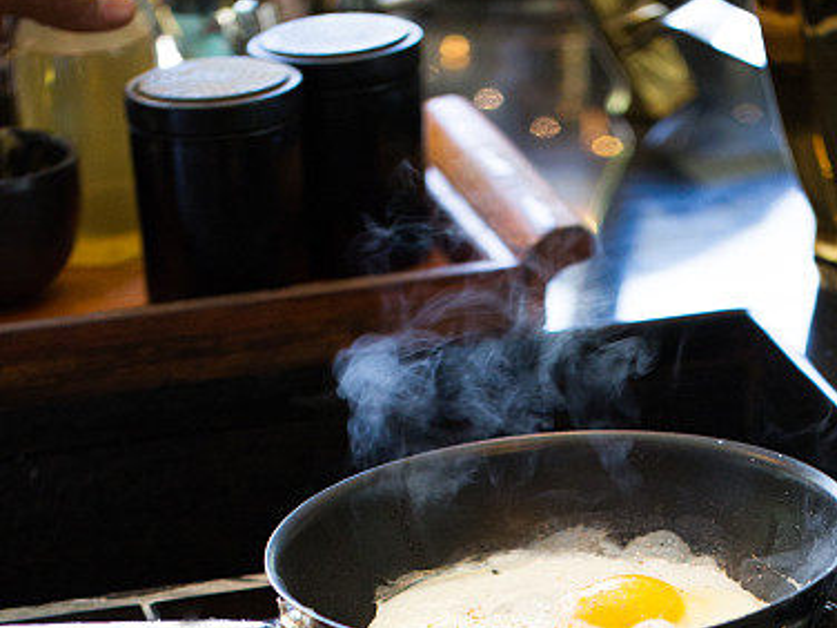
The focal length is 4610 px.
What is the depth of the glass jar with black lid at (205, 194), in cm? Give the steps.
Edge pixels: (216, 57), (216, 297)
Real size ~ 11.3 cm
Size in pixels = 297 - 57 = 240 px
Depth = focal length * real size / size in pixels = 4610 * 11.3 / 240 = 217.1 cm
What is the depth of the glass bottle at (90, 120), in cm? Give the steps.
Edge pixels: (82, 34), (96, 265)
Real size ~ 11.7 cm
Size in pixels = sqrt((96 - 82)**2 + (265 - 34)**2) = 231 px
Depth = focal length * real size / size in pixels = 4610 * 11.7 / 231 = 233.5 cm
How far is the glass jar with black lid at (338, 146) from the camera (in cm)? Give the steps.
Edge pixels: (331, 13), (370, 272)
Real size ~ 12.6 cm
Size in pixels = sqrt((370 - 331)**2 + (272 - 13)**2) = 262 px
Depth = focal length * real size / size in pixels = 4610 * 12.6 / 262 = 221.7 cm
